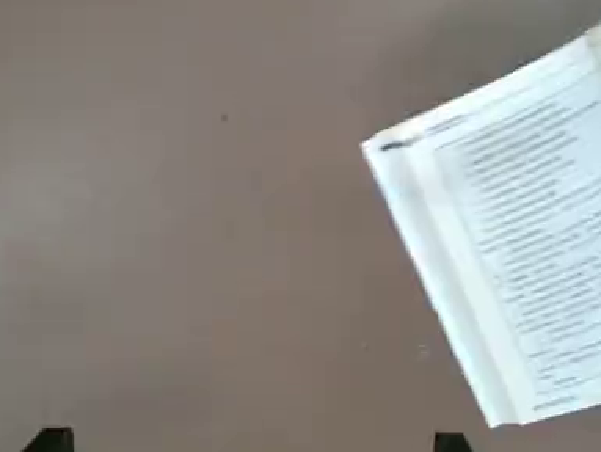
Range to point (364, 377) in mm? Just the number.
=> 453
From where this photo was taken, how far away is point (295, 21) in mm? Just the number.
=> 410
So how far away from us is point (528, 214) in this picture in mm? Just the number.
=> 399
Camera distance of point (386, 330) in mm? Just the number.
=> 448
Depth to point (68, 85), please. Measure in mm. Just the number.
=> 412
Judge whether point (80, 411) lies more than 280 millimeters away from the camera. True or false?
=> True.
